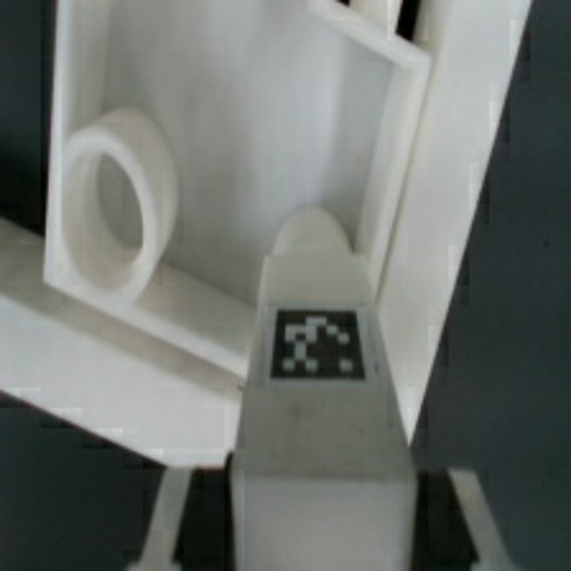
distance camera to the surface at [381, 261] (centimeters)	12.6
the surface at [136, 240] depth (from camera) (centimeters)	15.2
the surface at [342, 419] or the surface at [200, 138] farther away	surface at [200, 138]
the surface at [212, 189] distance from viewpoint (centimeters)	14.9
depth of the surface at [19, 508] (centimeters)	18.2
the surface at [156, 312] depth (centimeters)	13.4
